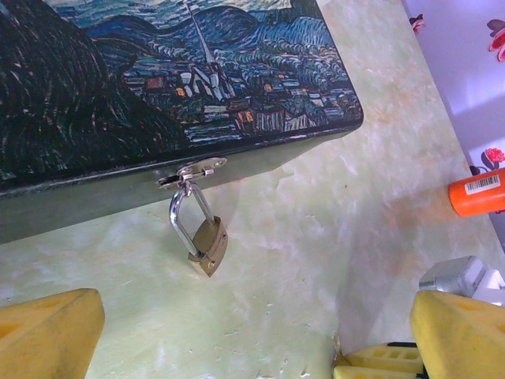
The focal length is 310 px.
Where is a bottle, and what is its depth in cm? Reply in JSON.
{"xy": [479, 193], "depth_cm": 40.8}
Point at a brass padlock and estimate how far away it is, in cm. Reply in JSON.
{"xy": [207, 245], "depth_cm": 17.5}
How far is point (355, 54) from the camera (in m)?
0.399
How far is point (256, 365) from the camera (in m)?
0.198
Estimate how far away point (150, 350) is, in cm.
16.6
